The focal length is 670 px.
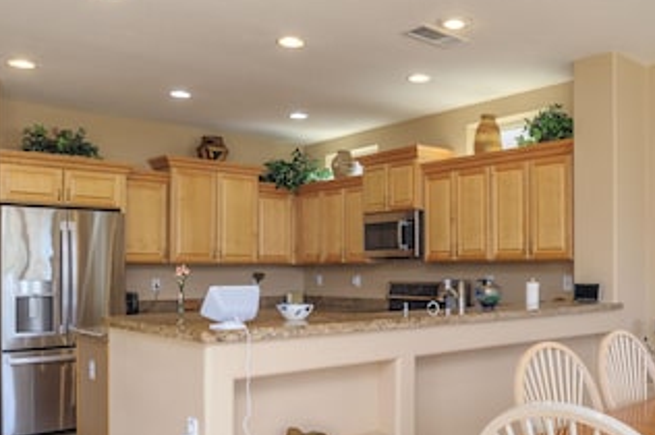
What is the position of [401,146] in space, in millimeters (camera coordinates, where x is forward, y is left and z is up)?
(6428, -721, 671)

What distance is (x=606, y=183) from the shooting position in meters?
4.13

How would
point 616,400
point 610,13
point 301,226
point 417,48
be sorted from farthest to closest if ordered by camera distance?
1. point 301,226
2. point 417,48
3. point 610,13
4. point 616,400

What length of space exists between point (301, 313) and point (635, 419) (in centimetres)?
140

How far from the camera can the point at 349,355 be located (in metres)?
2.83

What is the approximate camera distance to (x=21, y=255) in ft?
17.7

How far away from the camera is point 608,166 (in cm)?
413

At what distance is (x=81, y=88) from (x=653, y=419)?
478 centimetres

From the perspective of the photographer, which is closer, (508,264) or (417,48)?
(417,48)

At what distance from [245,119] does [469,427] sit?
3915mm

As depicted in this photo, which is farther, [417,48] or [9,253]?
[9,253]

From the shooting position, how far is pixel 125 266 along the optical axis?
6.07m

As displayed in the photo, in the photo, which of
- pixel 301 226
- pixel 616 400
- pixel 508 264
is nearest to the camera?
pixel 616 400

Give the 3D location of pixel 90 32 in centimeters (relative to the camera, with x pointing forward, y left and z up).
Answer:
(420, 135, 107)

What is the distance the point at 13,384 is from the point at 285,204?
9.62 feet

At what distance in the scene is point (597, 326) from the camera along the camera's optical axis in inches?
157

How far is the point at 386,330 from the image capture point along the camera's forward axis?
296 cm

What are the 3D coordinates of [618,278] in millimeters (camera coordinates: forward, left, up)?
(4087, -1859, -389)

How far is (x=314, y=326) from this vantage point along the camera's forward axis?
8.94 feet

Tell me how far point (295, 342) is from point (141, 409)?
79 cm

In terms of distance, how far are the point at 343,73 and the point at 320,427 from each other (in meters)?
2.76

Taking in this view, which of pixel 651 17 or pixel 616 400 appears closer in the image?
pixel 616 400

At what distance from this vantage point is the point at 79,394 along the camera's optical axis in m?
4.68
